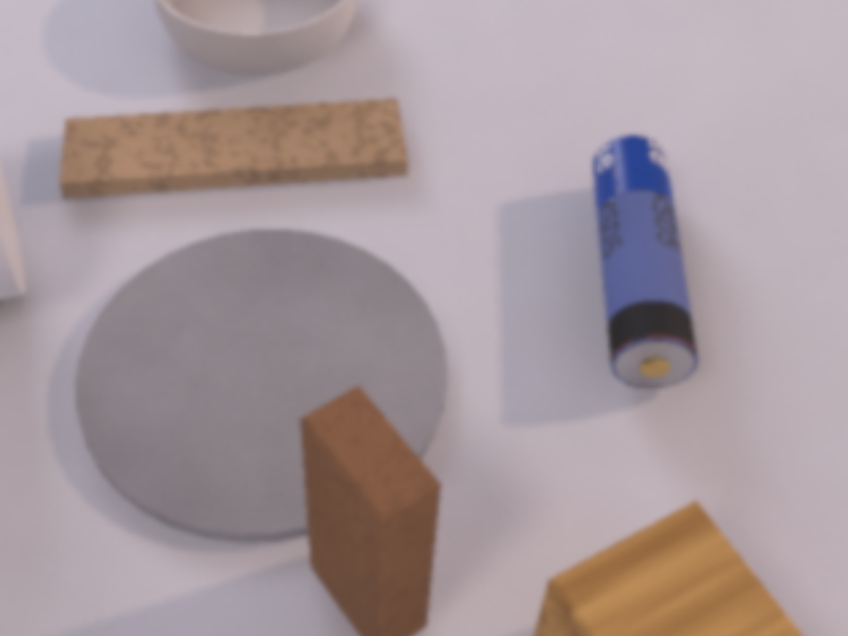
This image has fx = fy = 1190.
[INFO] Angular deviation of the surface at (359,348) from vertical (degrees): 90
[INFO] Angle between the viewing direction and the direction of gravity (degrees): 38
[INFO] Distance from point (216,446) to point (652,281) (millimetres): 112
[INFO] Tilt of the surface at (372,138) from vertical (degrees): 90
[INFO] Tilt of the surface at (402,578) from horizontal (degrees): 90
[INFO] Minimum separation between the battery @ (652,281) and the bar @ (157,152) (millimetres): 52
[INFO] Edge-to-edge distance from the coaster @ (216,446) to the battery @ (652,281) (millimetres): 40
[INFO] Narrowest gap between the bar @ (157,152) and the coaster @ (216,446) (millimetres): 20
